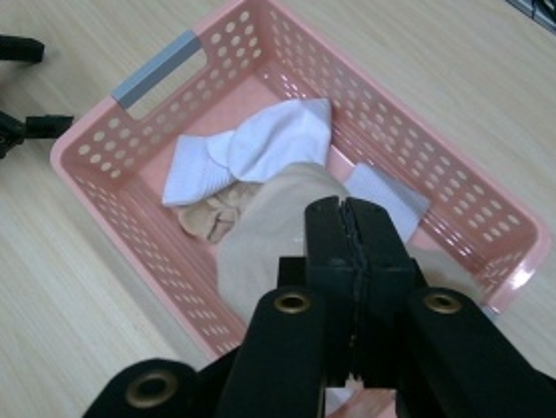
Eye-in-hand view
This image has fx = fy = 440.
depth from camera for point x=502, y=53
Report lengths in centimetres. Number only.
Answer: 39.1
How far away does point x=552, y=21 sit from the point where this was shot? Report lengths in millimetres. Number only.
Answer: 1102
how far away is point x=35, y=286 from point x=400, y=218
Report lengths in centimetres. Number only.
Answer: 31.6
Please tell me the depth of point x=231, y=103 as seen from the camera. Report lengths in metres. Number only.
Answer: 0.412
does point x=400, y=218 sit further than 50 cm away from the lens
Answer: no
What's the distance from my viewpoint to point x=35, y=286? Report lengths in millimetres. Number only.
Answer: 388
